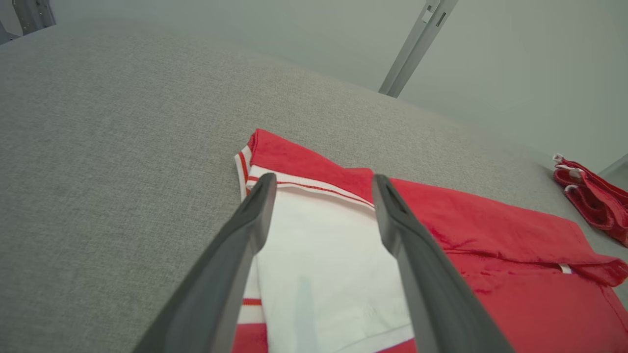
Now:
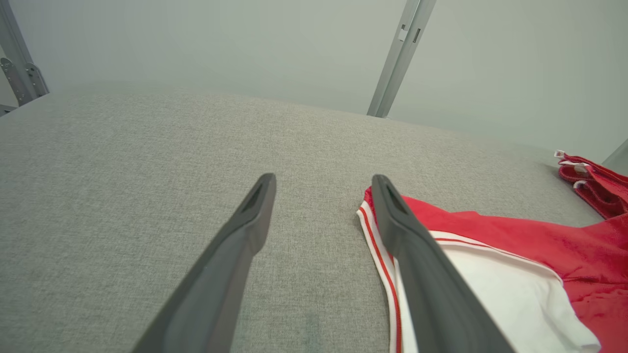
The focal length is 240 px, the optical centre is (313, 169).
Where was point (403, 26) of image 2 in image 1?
[429, 7]
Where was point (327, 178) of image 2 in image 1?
[339, 144]
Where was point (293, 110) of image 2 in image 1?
[310, 75]
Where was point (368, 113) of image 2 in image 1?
[379, 92]
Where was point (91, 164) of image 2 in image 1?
[113, 97]
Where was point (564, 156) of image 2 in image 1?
[562, 160]
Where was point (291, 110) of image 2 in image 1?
[308, 75]
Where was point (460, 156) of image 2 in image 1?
[465, 144]
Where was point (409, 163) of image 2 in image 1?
[417, 143]
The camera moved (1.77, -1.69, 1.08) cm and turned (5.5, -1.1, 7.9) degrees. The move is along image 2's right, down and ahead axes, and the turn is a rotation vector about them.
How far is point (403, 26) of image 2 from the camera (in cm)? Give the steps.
In image 1: (429, 7)
Lens distortion: small
Without the rotation = (429, 7) rotated by (-5.5, 1.1, -7.9) degrees = (407, 24)
Shift in x = 407 - 403 = 4 px, too small to triangulate
Depth ≈ 61.9 cm
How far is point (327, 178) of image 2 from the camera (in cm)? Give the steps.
In image 1: (339, 144)
Lens distortion: small
Without the rotation = (339, 144) rotated by (-5.5, 1.1, -7.9) degrees = (341, 163)
Shift in y = 163 - 178 = -15 px
Pixels from centre = 163 - 169 = -6 px
Depth = (focal length · move down - pixels from centre · move ahead) / shift = (240 · (-1.69) - (-6) · 1.08) / (-15) = (-405.6 - (-6.48)) / (-15) = -399.12 / (-15) = 26.6 cm
